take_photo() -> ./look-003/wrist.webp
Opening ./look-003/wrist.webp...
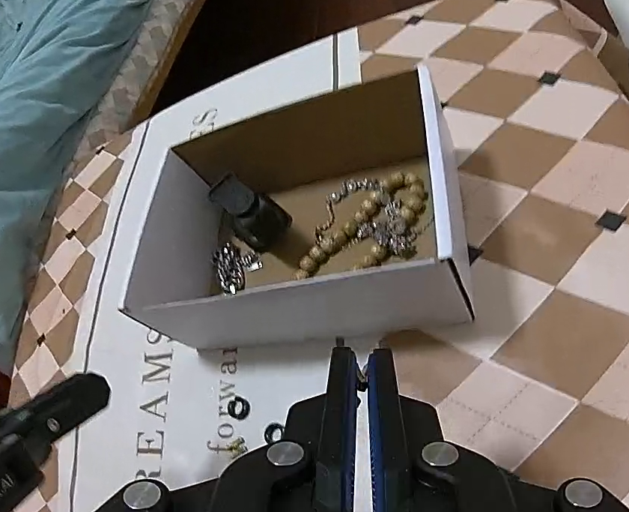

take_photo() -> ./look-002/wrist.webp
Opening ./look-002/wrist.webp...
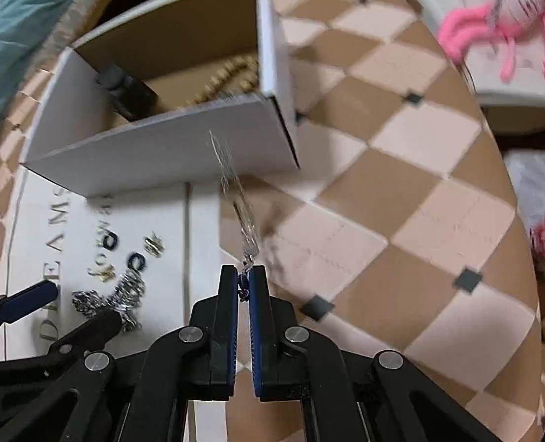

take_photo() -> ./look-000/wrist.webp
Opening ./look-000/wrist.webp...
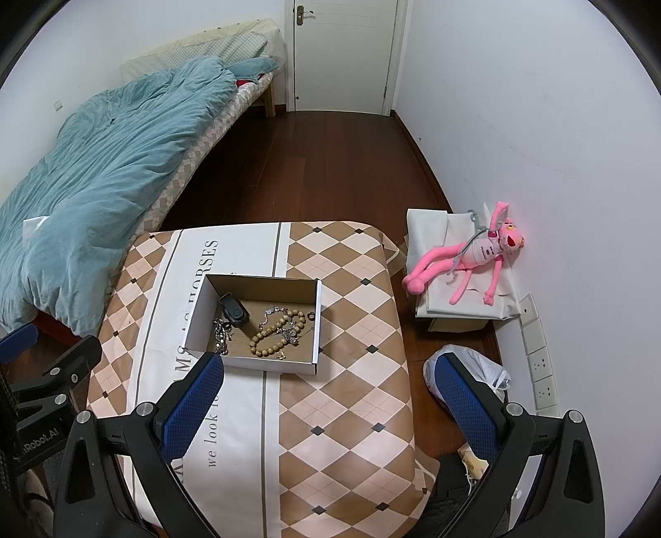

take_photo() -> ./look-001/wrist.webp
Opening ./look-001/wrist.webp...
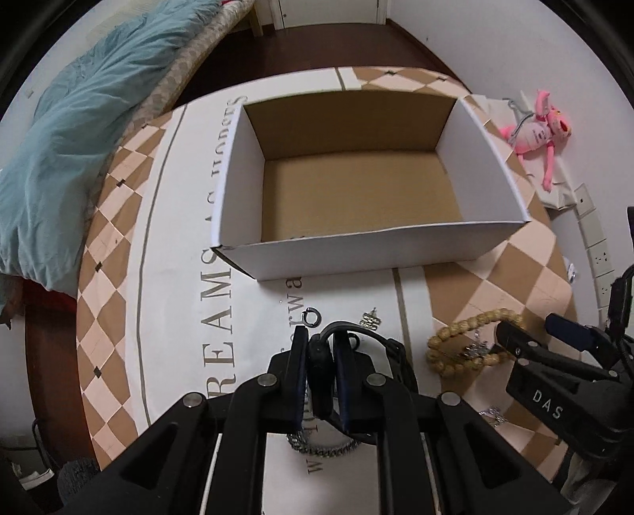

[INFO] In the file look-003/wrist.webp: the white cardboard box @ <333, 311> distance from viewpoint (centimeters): 21.6
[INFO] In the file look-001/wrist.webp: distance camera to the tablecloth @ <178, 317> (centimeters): 17.3
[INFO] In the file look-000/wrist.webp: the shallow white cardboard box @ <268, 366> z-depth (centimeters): 31.6
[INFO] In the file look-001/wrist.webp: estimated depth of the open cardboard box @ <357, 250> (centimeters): 13.0
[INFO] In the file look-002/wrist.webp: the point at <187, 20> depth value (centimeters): 18.3
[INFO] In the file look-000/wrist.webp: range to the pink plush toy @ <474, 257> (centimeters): 72.5
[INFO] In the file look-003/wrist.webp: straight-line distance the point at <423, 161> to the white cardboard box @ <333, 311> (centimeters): 12.2
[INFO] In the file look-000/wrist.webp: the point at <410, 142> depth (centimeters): 157.5
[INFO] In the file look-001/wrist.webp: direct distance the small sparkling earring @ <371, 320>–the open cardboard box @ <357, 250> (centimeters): 5.8
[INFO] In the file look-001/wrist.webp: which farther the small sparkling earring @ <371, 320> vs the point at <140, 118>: point at <140, 118>
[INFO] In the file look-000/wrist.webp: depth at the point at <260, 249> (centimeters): 46.7
